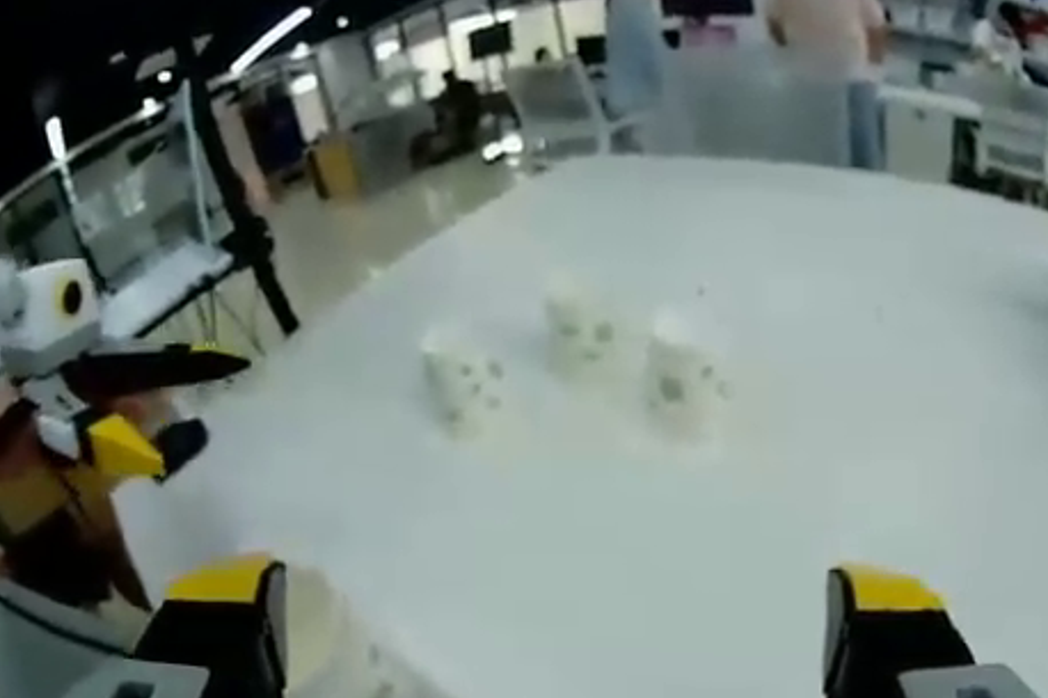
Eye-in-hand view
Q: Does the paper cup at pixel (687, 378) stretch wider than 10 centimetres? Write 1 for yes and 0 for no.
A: 0
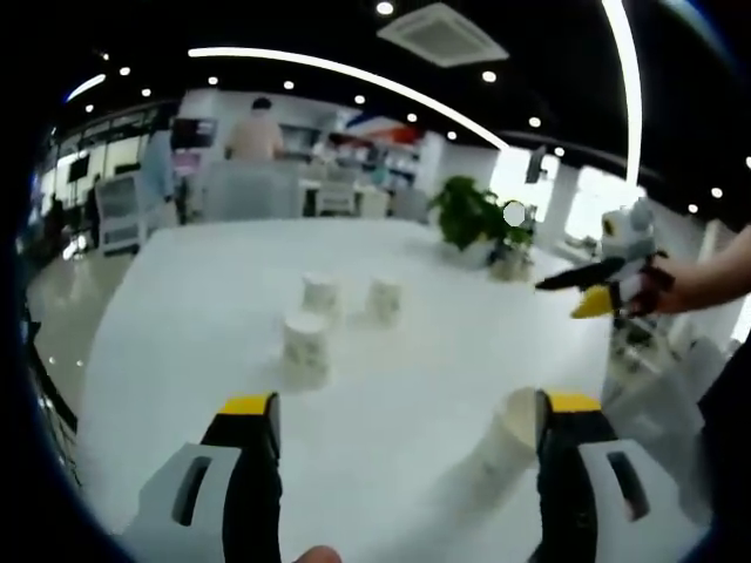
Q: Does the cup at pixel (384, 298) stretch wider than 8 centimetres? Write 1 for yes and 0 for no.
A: 0
